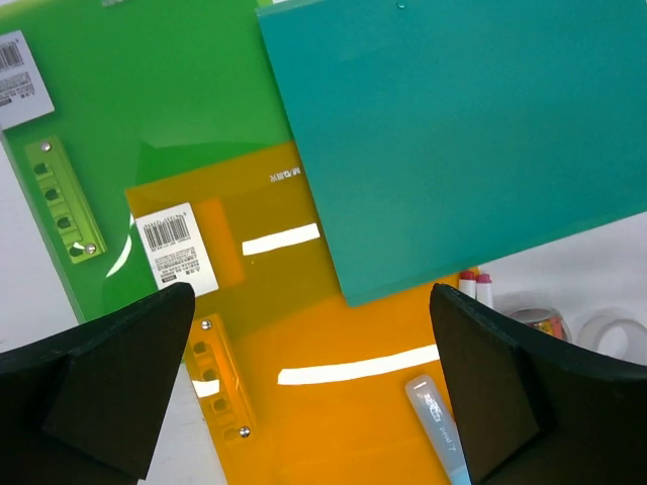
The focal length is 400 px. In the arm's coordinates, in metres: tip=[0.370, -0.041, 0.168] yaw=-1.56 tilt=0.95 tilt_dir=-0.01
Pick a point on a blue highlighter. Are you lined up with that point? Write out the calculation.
Blue highlighter: pixel (435, 416)
Where the gripper would land if lowered straight down: (311, 280)
Offset right in the picture ≈ 0.095 m
Offset up in the picture ≈ -0.104 m
Picture right, in the arm's axes = (cos(yaw), sin(yaw)) = (cos(-1.56), sin(-1.56)) = (0.011, -1.000)
Picture up, in the arm's axes = (-sin(yaw), cos(yaw)) = (1.000, 0.011)
Move = offset right * picture right + offset up * picture up = 0.095 * (0.011, -1.000) + (-0.104) * (1.000, 0.011) = (-0.103, -0.096) m
New position = tip + move = (0.370, -0.041) + (-0.103, -0.096) = (0.267, -0.137) m
Length of the move = sqrt((-0.103)^2 + (-0.096)^2) = 0.141 m
Lined up (within 0.02 m)? 0.141 >= 0.02, so no
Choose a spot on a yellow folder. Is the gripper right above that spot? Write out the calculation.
Yellow folder: pixel (299, 374)
Where the gripper would land if lowered straight down: (311, 280)
Offset right in the picture ≈ -0.010 m
Offset up in the picture ≈ -0.073 m
Picture right, in the arm's axes = (cos(yaw), sin(yaw)) = (cos(-1.56), sin(-1.56)) = (0.011, -1.000)
Picture up, in the arm's axes = (-sin(yaw), cos(yaw)) = (1.000, 0.011)
Move = offset right * picture right + offset up * picture up = -0.010 * (0.011, -1.000) + (-0.073) * (1.000, 0.011) = (-0.073, 0.009) m
New position = tip + move = (0.370, -0.041) + (-0.073, 0.009) = (0.297, -0.032) m
Length of the move = sqrt((-0.073)^2 + 0.009^2) = 0.074 m
Lined up (within 0.02 m)? 0.074 >= 0.02, so no
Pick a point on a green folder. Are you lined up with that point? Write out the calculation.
Green folder: pixel (160, 86)
Where the gripper would land if lowered straight down: (311, 280)
Offset right in the picture ≈ -0.121 m
Offset up in the picture ≈ 0.155 m
Picture right, in the arm's axes = (cos(yaw), sin(yaw)) = (cos(-1.56), sin(-1.56)) = (0.011, -1.000)
Picture up, in the arm's axes = (-sin(yaw), cos(yaw)) = (1.000, 0.011)
Move = offset right * picture right + offset up * picture up = -0.121 * (0.011, -1.000) + 0.155 * (1.000, 0.011) = (0.154, 0.123) m
New position = tip + move = (0.370, -0.041) + (0.154, 0.123) = (0.524, 0.082) m
Length of the move = sqrt(0.154^2 + 0.123^2) = 0.197 m
Lined up (within 0.02 m)? 0.197 >= 0.02, so no
